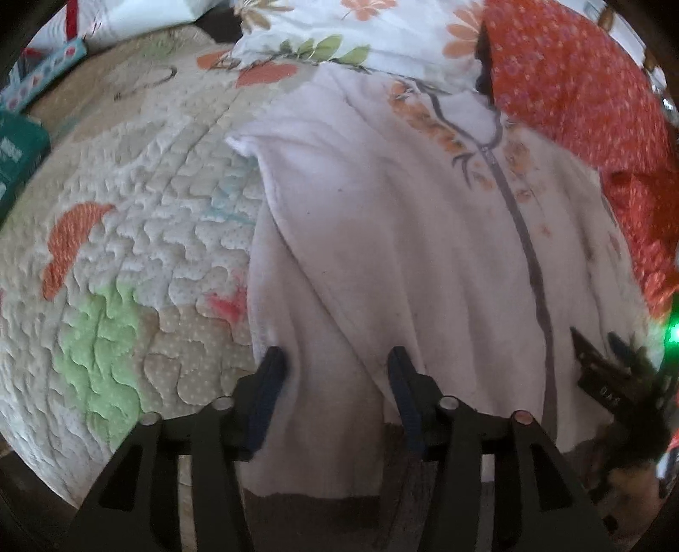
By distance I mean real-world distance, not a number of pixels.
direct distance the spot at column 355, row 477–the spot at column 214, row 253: 151 mm
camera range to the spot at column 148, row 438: 53 mm
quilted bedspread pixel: column 127, row 255
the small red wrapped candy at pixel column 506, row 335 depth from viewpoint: can't see any small red wrapped candy
